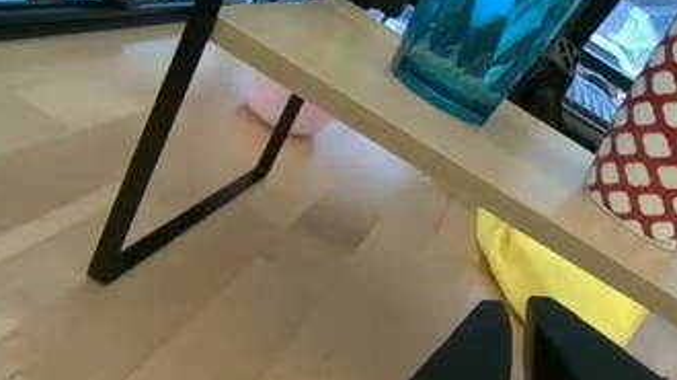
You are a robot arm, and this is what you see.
dist pixel <122, 268> to pixel <325, 210> (m) ... 0.200
pixel <308, 224>/pixel <5, 350> closer to camera ... pixel <5, 350>
pixel <308, 224> ↔ pixel <54, 253> distance (m) ... 0.187
